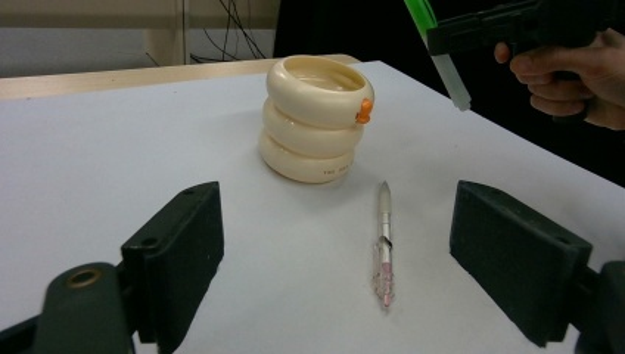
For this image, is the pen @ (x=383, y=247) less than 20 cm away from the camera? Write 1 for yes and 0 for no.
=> 0
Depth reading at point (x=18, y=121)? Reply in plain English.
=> The depth of point (x=18, y=121) is 30.2 cm.
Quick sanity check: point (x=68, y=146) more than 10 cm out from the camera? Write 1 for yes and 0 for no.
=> 1
